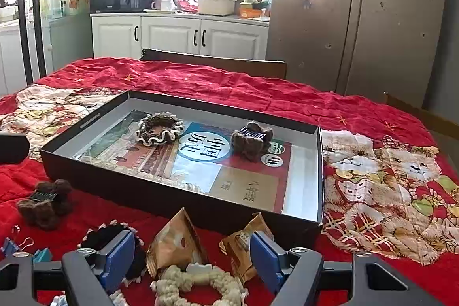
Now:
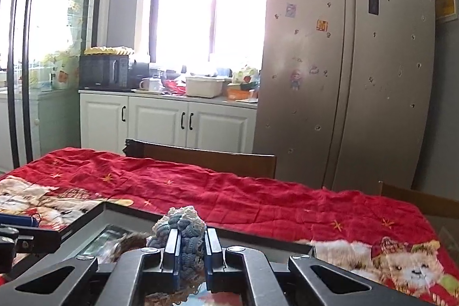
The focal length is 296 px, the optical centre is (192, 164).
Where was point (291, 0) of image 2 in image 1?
out of view
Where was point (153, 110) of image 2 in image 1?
[166, 28]
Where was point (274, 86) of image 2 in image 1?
[286, 5]
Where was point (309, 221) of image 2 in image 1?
[316, 114]
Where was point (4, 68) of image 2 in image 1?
[12, 2]
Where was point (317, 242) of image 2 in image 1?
[323, 129]
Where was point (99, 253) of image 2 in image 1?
[126, 132]
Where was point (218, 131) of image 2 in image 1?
[231, 48]
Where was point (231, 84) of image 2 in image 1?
[243, 3]
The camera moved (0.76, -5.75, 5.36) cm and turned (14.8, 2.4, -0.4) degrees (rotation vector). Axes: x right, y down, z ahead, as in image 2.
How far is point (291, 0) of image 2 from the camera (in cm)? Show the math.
In image 1: out of view, so can't triangulate
Depth ≈ 119.8 cm
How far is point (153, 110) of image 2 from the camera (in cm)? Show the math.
In image 1: (166, 28)
Lens distortion: too large to triangulate
Depth ≈ 197.4 cm
